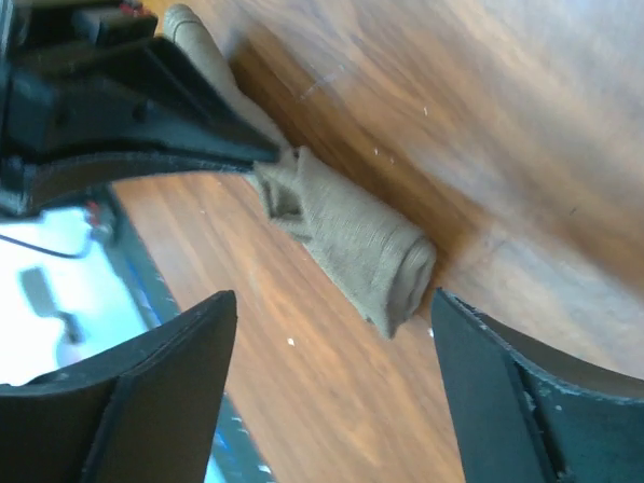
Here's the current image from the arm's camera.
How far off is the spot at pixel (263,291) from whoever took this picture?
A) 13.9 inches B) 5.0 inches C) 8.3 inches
A
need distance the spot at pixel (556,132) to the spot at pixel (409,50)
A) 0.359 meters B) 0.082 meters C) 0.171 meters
B
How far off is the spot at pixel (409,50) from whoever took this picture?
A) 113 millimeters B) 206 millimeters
B
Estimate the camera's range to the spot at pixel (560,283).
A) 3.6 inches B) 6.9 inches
B
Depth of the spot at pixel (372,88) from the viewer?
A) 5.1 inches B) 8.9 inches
B
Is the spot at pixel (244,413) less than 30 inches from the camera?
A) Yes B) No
A
